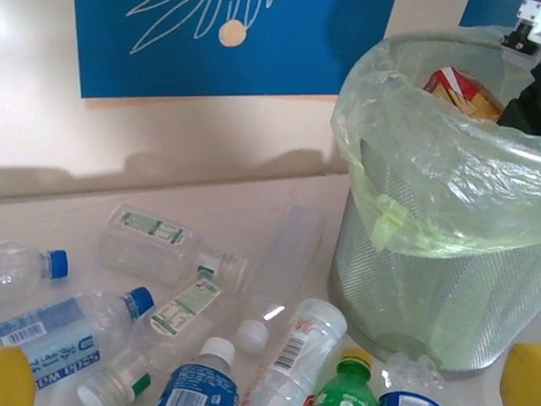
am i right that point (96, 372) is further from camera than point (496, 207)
Yes
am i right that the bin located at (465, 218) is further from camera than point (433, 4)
No
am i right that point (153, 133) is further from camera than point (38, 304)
Yes
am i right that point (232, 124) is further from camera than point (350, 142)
Yes
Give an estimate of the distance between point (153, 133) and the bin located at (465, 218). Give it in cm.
44.2 cm
